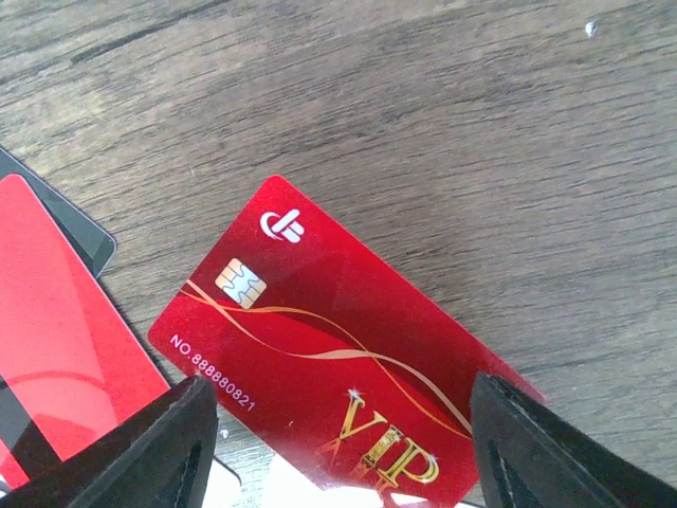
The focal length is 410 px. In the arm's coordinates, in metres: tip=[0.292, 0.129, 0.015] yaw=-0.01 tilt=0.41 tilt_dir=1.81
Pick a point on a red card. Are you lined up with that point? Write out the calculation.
Red card: pixel (323, 349)
Where the gripper would land: (345, 393)
Gap right in the picture ≈ -0.006 m
Gap up in the picture ≈ 0.011 m
Picture right, in the arm's axes = (cos(yaw), sin(yaw)) = (cos(-0.01), sin(-0.01)) = (1.000, -0.010)
Picture up, in the arm's axes = (-sin(yaw), cos(yaw)) = (0.010, 1.000)
Move = gap right × picture right + gap up × picture up = -0.006 × (1.000, -0.010) + 0.011 × (0.010, 1.000) = (-0.006, 0.011) m
Target = tip + move = (0.292, 0.129) + (-0.006, 0.011) = (0.286, 0.140) m
Distance to move = √((-0.006)² + 0.011²) = 0.013 m
Lined up (within 0.02 m)? 0.013 < 0.02, so yes
